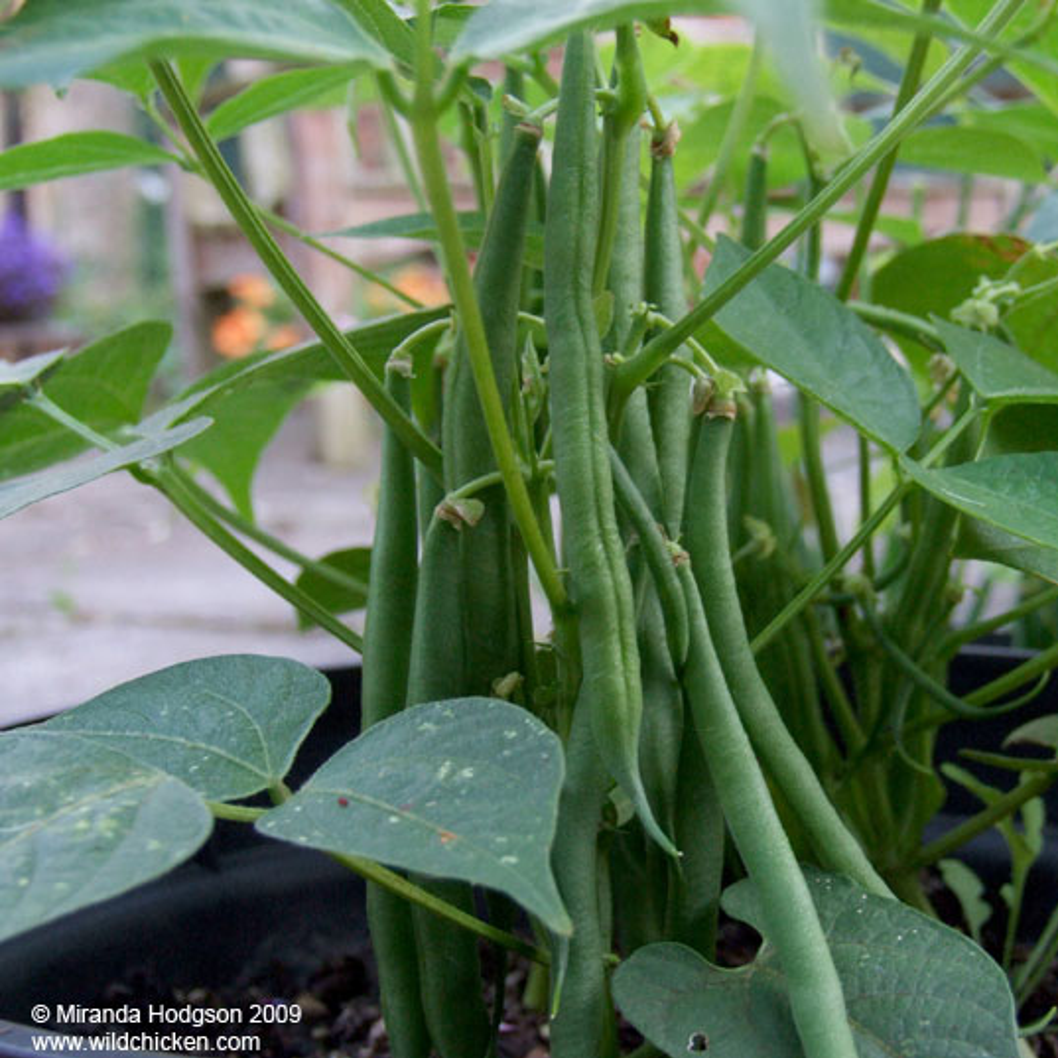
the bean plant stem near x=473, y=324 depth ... 33 cm
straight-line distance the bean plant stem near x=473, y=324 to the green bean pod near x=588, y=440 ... 5 cm
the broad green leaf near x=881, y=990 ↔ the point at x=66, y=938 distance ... 25 cm
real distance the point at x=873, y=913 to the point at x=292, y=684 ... 11 cm
